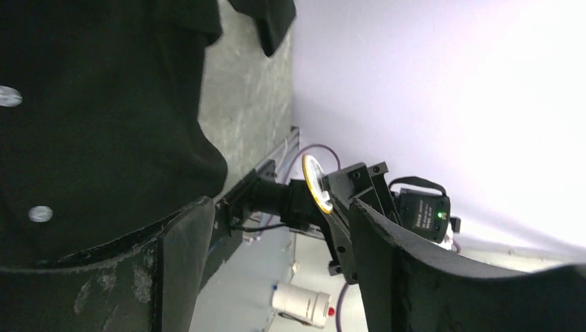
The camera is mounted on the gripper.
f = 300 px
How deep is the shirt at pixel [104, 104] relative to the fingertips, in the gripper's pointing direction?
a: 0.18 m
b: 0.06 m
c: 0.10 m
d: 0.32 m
c
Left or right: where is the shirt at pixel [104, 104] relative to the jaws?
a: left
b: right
a
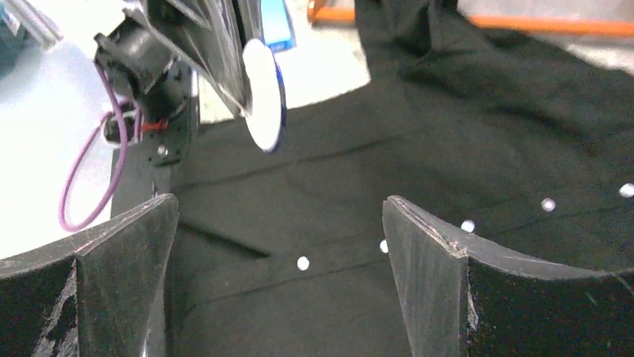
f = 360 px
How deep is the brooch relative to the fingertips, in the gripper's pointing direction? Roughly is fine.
0.02 m
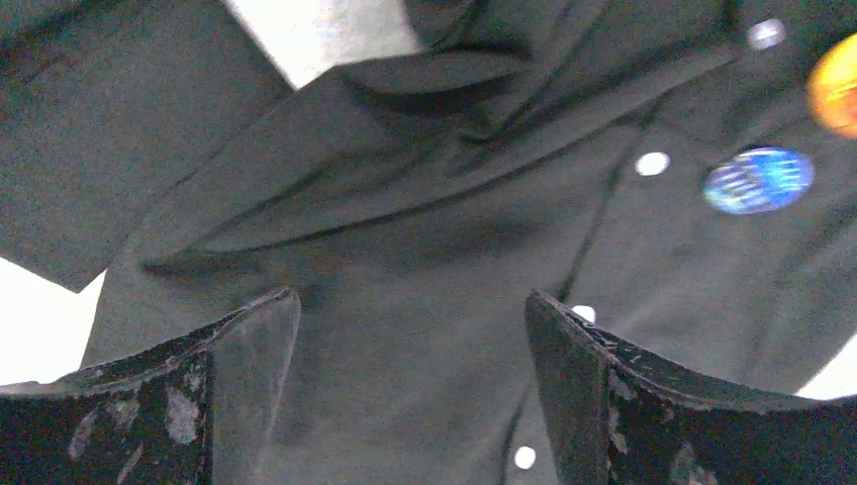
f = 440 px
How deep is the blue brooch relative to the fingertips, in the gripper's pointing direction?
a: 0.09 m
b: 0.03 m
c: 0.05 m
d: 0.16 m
a
